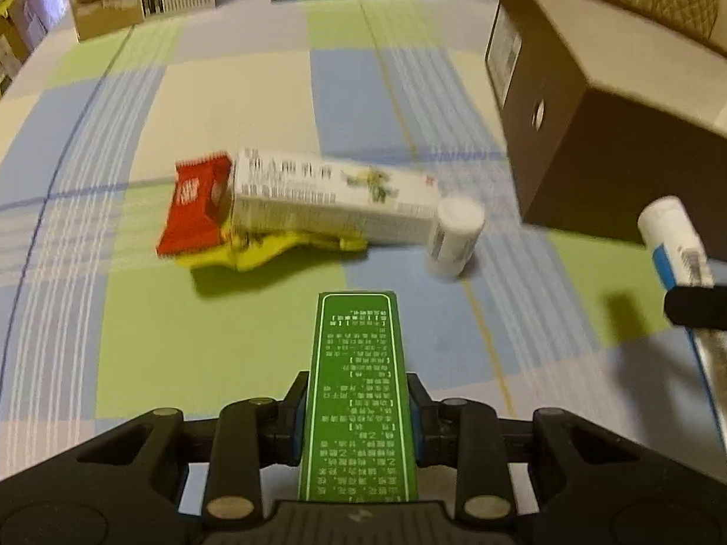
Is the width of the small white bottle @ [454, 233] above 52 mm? No
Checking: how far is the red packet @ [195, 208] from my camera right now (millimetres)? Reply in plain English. Relative to the camera, the red packet @ [195, 208] sits at a depth of 249 mm.
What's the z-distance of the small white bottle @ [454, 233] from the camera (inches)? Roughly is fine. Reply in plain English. Along the camera's viewing axis, the small white bottle @ [454, 233] is 9 in out.
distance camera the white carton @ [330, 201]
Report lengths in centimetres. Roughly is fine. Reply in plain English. From where the picture was taken, the white carton @ [330, 201] is about 24 cm away.
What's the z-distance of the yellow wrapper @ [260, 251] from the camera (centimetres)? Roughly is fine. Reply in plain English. Seen from the camera, the yellow wrapper @ [260, 251] lies at a depth of 24 cm.
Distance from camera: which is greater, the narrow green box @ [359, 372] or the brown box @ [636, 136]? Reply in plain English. Of the narrow green box @ [359, 372] and the brown box @ [636, 136], the more distant from the viewpoint is the brown box.
